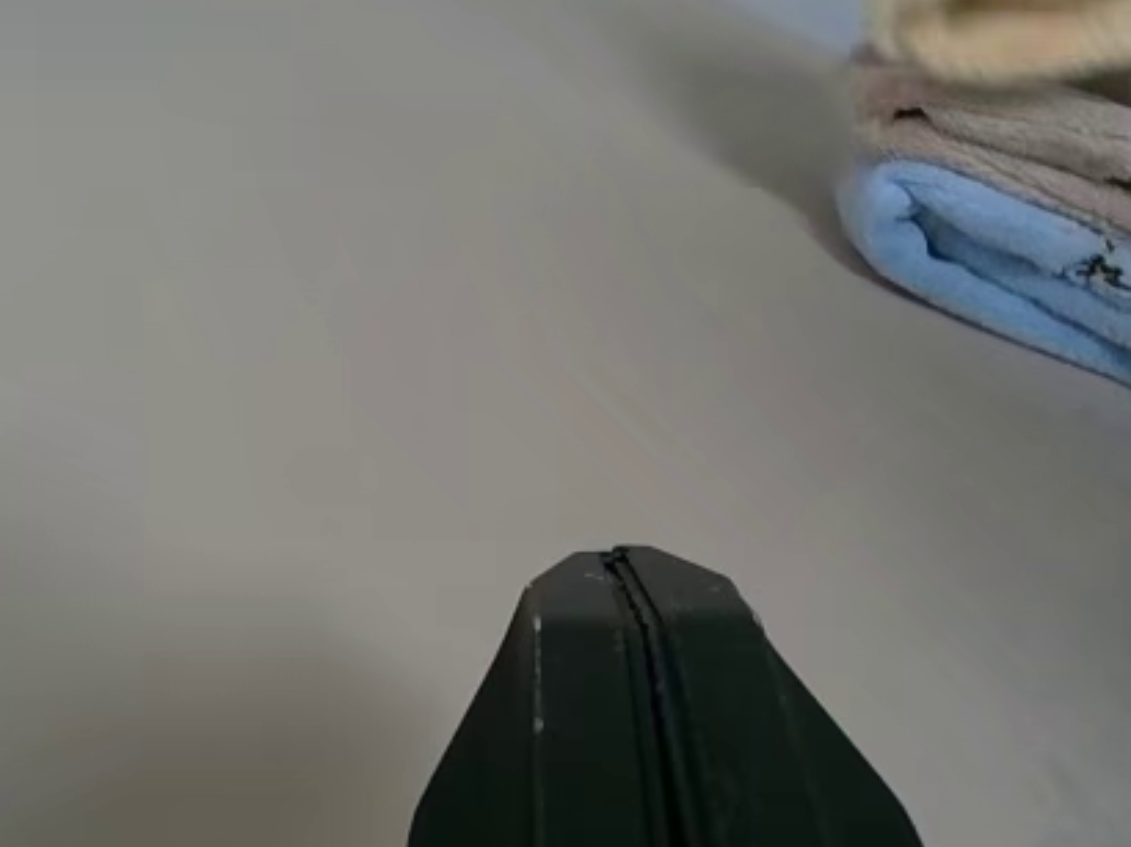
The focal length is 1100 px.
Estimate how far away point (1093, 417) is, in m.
0.35
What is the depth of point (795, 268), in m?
0.35
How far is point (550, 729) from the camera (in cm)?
6.7
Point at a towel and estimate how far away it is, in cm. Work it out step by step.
Position in the image: (1013, 268)
Edges: (1048, 355), (1098, 232)
Size in the image = sqrt((1098 - 1048)^2 + (355 - 232)^2) = 133 px
Actual size: about 4.2 cm
Depth = focal length * actual size / size in the image = 1100 * 4.2 / 133 = 34.7 cm
